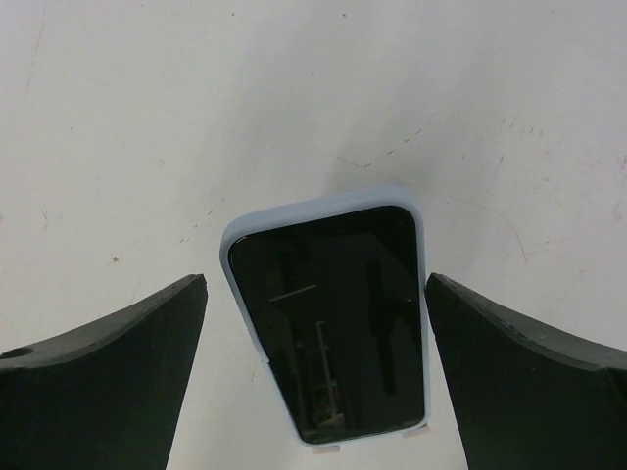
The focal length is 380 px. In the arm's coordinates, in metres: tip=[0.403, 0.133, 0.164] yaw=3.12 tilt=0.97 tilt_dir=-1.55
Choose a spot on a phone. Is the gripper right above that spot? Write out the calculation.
Phone: pixel (325, 273)
Where the gripper would land: (314, 281)
Error right in the picture ≈ 0.005 m
Error up in the picture ≈ 0.003 m
Picture right, in the arm's axes = (cos(yaw), sin(yaw)) = (cos(3.12), sin(3.12)) = (-1.000, 0.022)
Picture up, in the arm's axes = (-sin(yaw), cos(yaw)) = (-0.022, -1.000)
Move = error right × picture right + error up × picture up = 0.005 × (-1.000, 0.022) + 0.003 × (-0.022, -1.000) = (-0.005, -0.003) m
New position = tip + move = (0.403, 0.133) + (-0.005, -0.003) = (0.398, 0.130) m
Distance to move = √((-0.005)² + (-0.003)²) = 0.006 m
Lined up (within 0.02 m)? 0.006 < 0.02, so yes
